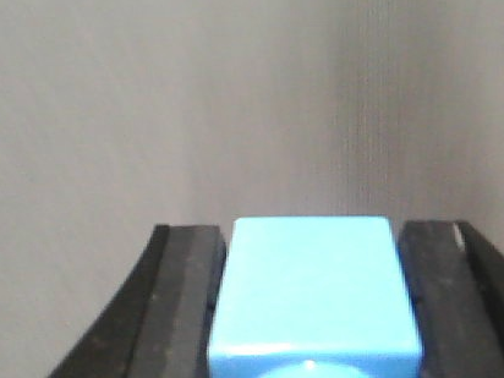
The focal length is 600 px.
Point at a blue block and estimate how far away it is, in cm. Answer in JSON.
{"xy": [317, 289], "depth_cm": 8.8}
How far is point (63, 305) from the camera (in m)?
0.280
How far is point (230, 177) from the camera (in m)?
0.287
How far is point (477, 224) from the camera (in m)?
0.271
